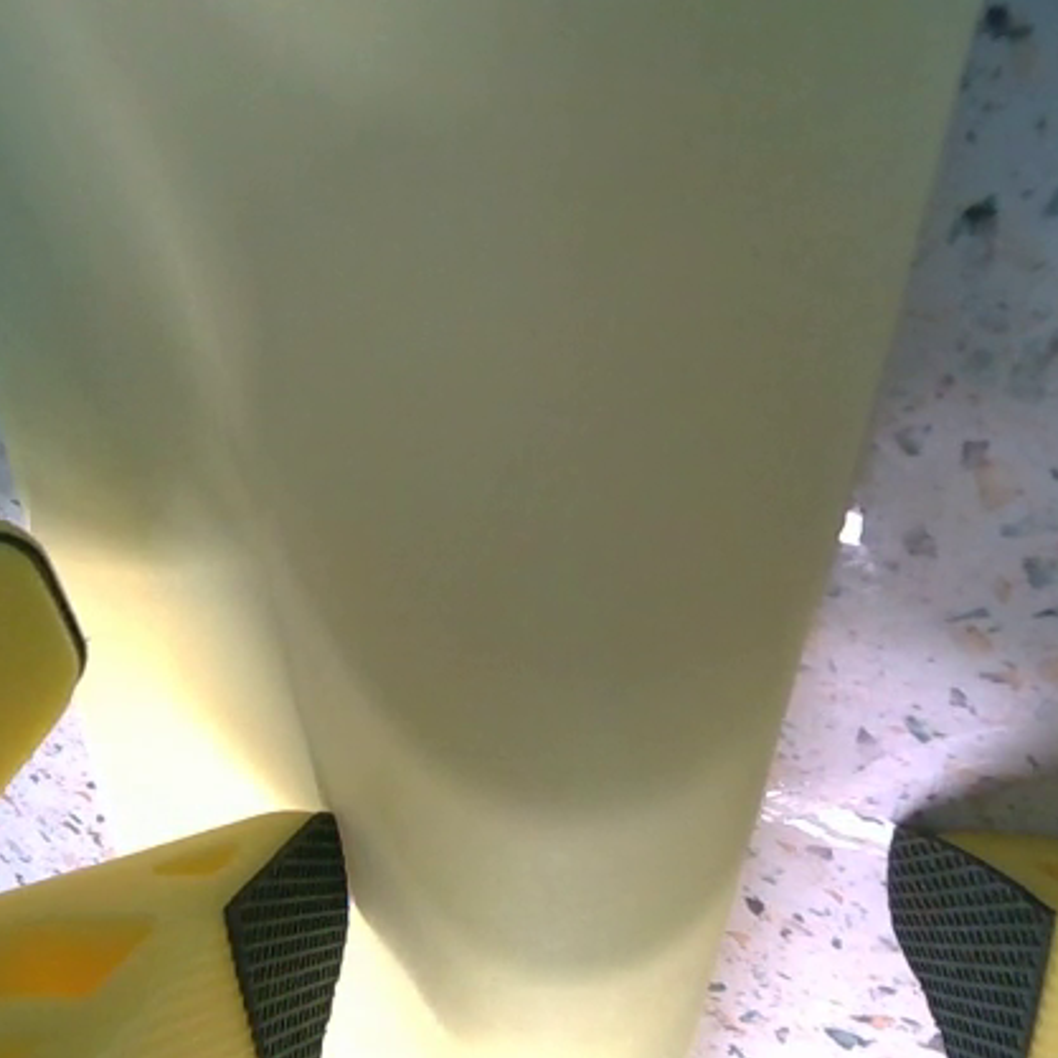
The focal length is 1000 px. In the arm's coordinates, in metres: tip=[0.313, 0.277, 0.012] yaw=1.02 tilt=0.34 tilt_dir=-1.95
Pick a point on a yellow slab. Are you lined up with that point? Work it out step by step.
Yellow slab: pixel (435, 232)
Where the gripper would land: (650, 828)
Error right in the picture: about -0.016 m
Error up in the picture: about 0.056 m
Picture right, in the arm's axes = (cos(yaw), sin(yaw)) = (cos(1.02), sin(1.02)) = (0.523, 0.852)
Picture up, in the arm's axes = (-sin(yaw), cos(yaw)) = (-0.852, 0.523)
Move = error right * picture right + error up * picture up = -0.016 * (0.523, 0.852) + 0.056 * (-0.852, 0.523) = (-0.056, 0.016) m
Goal = tip + move = (0.313, 0.277) + (-0.056, 0.016) = (0.257, 0.293) m
Length of the move = sqrt((-0.056)^2 + 0.016^2) = 0.058 m
Lined up (within 0.02 m)? 0.058 >= 0.02, so no
